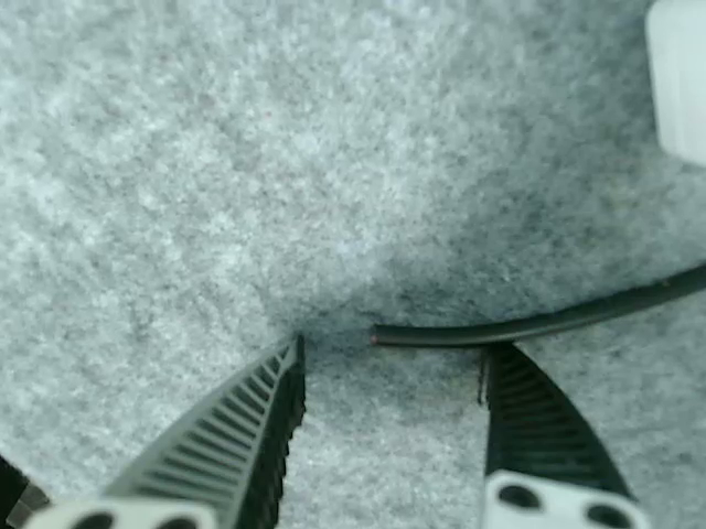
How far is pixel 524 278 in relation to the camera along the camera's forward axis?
0.15 m

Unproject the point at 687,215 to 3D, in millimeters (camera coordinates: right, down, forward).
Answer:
(96, -14, 143)

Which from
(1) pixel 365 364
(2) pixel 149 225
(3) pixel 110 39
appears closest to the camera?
(3) pixel 110 39

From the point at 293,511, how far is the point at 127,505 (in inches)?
5.46

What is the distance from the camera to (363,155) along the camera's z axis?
5.29 inches

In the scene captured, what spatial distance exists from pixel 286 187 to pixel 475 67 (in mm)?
58

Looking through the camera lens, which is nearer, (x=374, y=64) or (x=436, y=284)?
(x=374, y=64)

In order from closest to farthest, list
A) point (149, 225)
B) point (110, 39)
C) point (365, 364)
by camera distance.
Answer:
point (110, 39) → point (149, 225) → point (365, 364)

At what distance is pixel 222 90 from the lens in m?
0.13

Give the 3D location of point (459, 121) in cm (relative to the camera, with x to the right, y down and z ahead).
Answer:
(2.8, -3.8, 13.0)

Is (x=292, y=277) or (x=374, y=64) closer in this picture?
(x=374, y=64)

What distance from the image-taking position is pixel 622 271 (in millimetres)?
150

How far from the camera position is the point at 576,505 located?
0.233 feet

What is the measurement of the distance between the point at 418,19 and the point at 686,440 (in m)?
0.18

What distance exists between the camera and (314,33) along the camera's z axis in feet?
0.40

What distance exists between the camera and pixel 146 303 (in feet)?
0.51

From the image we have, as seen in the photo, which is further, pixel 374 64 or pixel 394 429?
pixel 394 429

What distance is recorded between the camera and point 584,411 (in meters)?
0.18

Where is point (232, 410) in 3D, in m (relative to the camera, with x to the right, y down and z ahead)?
(-0.024, 0.030, 0.102)

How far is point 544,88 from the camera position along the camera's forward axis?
0.13 m

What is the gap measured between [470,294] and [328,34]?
84 mm

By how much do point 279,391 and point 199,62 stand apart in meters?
0.08

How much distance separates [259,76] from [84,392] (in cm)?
12.0
